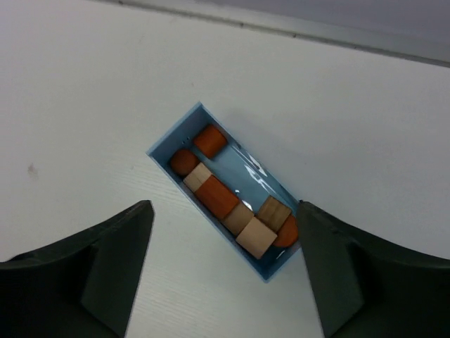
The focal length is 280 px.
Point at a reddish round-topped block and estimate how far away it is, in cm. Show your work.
Pixel: (183, 161)
Opposite edges: (174, 171), (192, 153)
Size in the image = √((192 - 174)² + (171 - 153)²) = 25 px
Real size ≈ 3.1 cm
Depth = focal length · real size / size in the image = 280 · 3.1 / 25 = 34.7 cm
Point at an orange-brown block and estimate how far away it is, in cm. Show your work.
Pixel: (213, 193)
Opposite edges: (203, 183), (231, 211)
Size in the image = √((231 - 203)² + (211 - 183)²) = 40 px
Real size ≈ 4.4 cm
Depth = focal length · real size / size in the image = 280 · 4.4 / 40 = 30.8 cm
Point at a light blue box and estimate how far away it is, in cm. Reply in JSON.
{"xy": [233, 165], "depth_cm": 34.2}
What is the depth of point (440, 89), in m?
0.325
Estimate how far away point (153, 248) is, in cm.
33.7
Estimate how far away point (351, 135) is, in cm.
33.0
